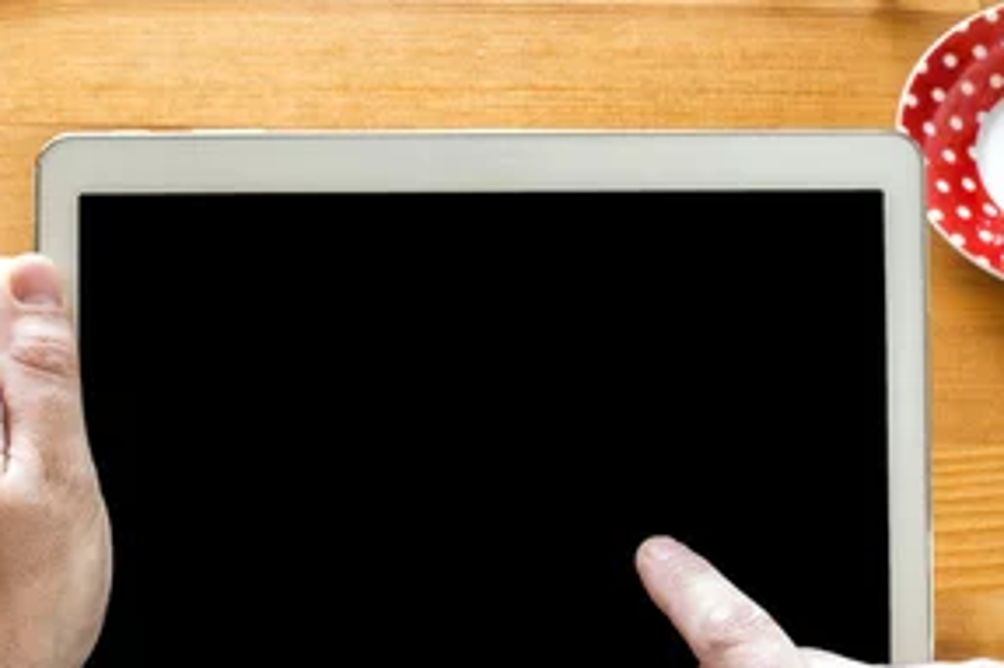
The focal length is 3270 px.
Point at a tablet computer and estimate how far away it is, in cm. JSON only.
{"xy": [481, 428], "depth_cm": 96.6}
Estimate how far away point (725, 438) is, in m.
0.968
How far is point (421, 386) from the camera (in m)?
0.968
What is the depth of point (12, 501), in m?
0.953
